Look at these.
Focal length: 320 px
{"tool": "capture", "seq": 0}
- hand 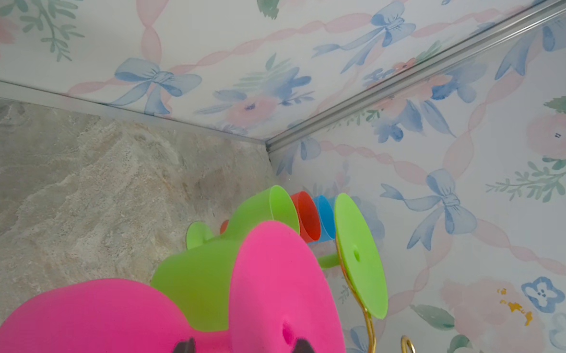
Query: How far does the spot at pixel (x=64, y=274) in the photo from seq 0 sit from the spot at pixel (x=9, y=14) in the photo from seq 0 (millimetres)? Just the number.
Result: 252
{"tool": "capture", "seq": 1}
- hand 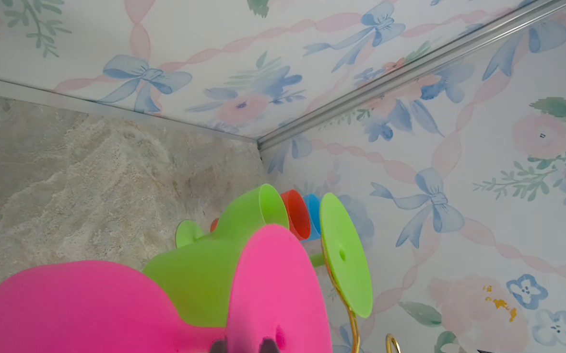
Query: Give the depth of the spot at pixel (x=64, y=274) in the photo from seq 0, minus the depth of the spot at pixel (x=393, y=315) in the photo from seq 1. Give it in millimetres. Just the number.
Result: -503
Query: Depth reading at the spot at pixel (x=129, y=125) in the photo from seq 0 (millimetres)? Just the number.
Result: 476
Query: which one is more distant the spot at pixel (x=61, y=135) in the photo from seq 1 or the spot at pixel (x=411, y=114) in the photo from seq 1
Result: spot at pixel (x=411, y=114) in the photo from seq 1
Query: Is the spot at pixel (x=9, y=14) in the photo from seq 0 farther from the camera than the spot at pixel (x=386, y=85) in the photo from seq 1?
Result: nope
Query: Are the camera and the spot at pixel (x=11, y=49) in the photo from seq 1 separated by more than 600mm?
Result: nope
